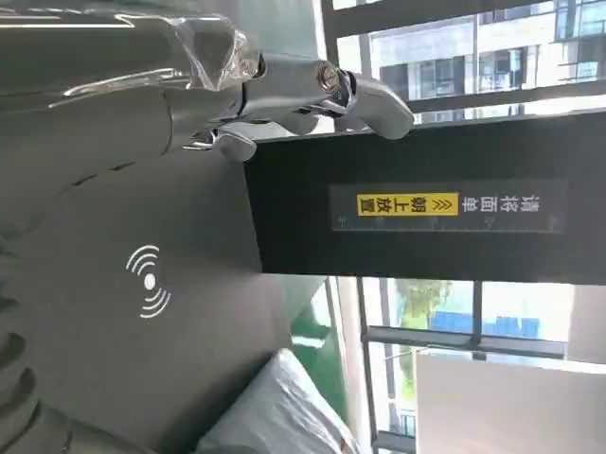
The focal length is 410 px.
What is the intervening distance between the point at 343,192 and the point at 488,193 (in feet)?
0.421

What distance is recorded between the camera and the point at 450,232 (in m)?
0.367

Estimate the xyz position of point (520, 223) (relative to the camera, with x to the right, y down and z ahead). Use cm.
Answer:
(18.1, -0.3, 34.1)

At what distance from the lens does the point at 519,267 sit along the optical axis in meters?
0.352

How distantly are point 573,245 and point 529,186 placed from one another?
5.9 cm

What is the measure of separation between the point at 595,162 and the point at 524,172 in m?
0.048

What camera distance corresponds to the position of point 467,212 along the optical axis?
355 millimetres

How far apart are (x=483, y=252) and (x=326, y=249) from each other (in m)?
0.149

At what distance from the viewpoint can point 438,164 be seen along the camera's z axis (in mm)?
353

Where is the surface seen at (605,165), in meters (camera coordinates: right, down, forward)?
(0.226, -0.046, 0.305)

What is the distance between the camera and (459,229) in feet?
1.189

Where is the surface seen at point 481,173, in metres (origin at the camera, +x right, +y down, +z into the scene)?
(0.148, -0.044, 0.341)

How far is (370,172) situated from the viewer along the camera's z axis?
0.380 meters

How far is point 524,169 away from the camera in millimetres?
327

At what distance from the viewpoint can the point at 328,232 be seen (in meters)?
0.417

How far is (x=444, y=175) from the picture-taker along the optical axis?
0.354 meters
